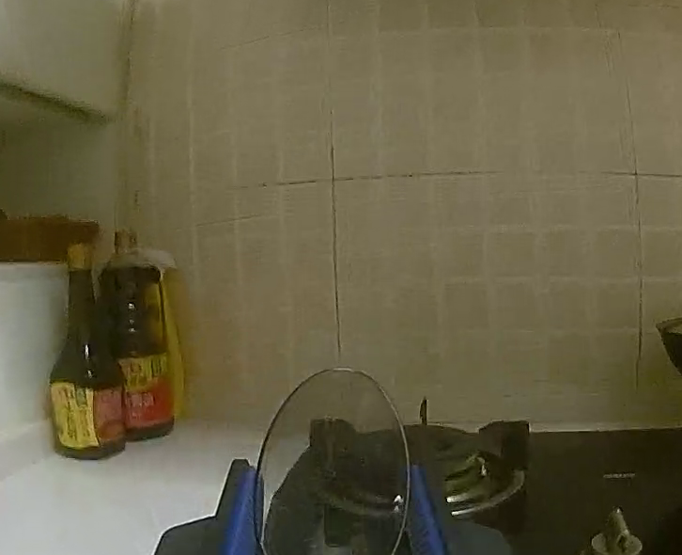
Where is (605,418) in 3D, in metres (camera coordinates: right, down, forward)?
(0.383, 0.195, 0.758)

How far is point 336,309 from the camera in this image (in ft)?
2.753

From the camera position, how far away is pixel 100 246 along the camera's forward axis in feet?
2.864

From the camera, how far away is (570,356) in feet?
2.525

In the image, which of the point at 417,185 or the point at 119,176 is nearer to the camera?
the point at 417,185

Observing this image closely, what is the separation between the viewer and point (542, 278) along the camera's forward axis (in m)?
0.778

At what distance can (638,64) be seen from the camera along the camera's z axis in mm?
744

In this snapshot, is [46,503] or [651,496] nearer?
[651,496]

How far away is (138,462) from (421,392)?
403 millimetres

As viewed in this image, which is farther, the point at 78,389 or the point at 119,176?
the point at 119,176

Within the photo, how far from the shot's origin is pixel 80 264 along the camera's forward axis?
2.194 feet

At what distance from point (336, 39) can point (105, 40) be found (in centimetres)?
37.9

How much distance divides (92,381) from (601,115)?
77.4 centimetres

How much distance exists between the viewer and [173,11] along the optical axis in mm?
892

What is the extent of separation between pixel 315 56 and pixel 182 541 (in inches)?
33.33

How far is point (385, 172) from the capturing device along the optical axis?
82.4cm

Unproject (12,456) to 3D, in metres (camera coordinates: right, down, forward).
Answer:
(-0.399, 0.207, 0.596)

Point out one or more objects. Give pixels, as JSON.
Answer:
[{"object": "spoon", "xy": [332, 483]}]
